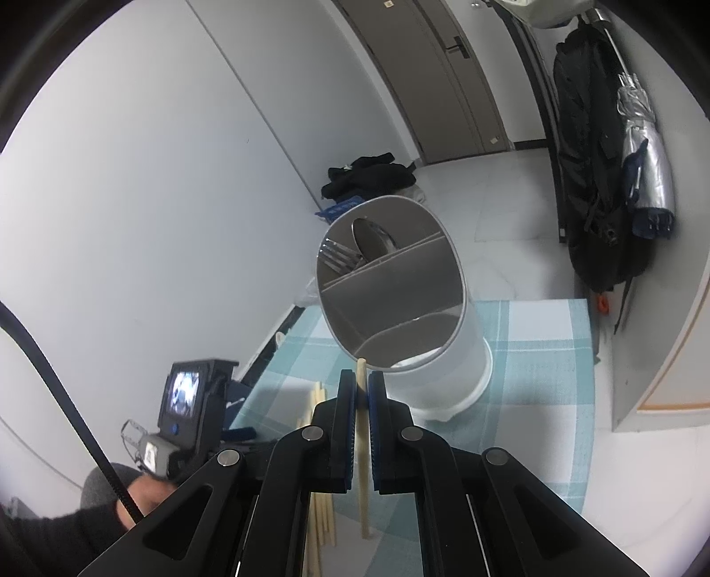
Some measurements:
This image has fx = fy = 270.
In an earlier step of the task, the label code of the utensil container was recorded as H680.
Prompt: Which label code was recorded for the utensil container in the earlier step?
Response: The recorded label code was H680.

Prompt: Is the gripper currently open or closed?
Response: Closed on a thin stick.

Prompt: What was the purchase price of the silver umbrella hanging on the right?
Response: The price of the umbrella cannot be determined from the photograph.

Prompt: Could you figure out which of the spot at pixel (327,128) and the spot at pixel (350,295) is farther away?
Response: The spot at pixel (327,128).

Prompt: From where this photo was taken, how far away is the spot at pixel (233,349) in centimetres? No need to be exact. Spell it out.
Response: One hundred three centimetres.

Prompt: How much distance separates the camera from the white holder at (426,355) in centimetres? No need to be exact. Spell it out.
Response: Nineteen centimetres.

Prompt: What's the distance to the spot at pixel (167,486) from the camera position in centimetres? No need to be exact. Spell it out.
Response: Thirteen centimetres.

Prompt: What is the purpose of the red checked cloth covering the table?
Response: The checked cloth on the table is light blue-green and white, not red.

